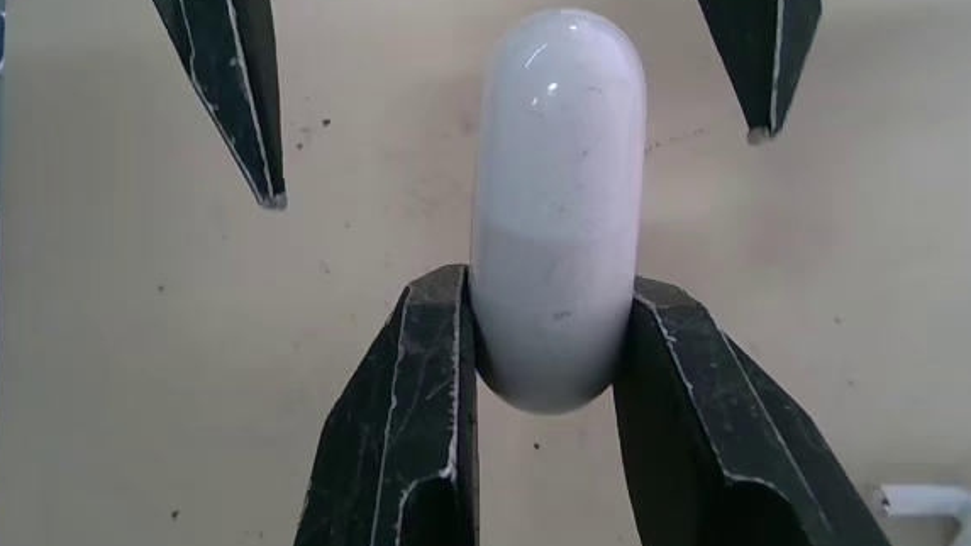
Tell me how wide the earbud case at (x=558, y=187) is. approximately 2 cm
What is the real-world size of the earbud case at (x=558, y=187) at its longest? approximately 5 cm
